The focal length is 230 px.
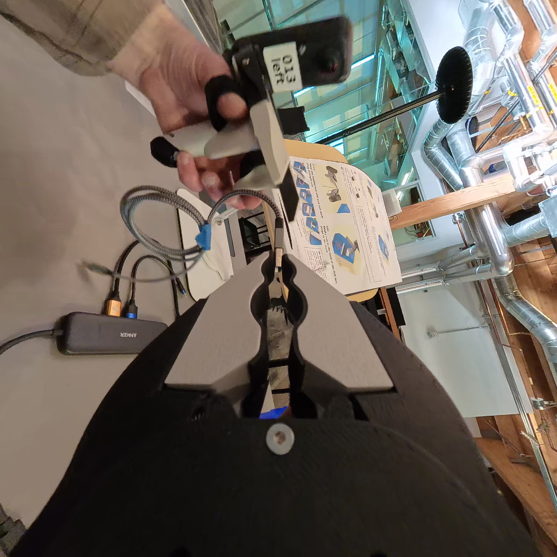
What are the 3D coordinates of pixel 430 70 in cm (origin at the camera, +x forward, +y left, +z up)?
(261.3, -170.5, 233.1)

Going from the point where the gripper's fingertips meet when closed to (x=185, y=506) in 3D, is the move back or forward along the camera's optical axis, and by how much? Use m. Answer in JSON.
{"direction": "back", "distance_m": 0.112}

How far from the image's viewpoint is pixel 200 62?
0.188 m

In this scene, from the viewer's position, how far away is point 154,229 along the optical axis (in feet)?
1.180

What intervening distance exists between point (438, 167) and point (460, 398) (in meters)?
3.611

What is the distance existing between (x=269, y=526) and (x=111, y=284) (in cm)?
30.5

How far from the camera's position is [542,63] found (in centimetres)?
212.8

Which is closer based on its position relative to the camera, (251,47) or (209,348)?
(209,348)

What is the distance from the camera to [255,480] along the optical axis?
0.144 feet

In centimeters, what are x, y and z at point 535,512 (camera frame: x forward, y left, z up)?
(380.9, -419.7, -380.9)

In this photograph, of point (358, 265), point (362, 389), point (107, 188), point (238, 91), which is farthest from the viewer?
point (358, 265)

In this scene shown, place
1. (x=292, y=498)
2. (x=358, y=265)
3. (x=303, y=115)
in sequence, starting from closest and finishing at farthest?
(x=292, y=498) → (x=358, y=265) → (x=303, y=115)

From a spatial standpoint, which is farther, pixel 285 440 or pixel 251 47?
pixel 251 47

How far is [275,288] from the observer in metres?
2.748

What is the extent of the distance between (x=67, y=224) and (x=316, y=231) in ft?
1.171

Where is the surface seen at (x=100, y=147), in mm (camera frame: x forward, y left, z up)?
(305, 233, 171)

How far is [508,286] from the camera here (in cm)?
280.4

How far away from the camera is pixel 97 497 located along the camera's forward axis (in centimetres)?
4.2

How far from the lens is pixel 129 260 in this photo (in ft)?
1.000

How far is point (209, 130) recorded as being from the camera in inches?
8.11

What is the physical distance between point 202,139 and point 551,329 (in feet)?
11.885

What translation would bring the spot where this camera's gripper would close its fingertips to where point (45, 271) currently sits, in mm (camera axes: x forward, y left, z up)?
(64, 216, -8)

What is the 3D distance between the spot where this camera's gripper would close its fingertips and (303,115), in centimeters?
165.8

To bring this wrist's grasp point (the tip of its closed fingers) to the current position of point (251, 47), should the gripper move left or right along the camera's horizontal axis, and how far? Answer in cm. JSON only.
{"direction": "left", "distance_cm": 2.0}

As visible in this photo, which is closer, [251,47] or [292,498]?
[292,498]

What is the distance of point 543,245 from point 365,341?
14.339 feet

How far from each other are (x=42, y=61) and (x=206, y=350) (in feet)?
1.350
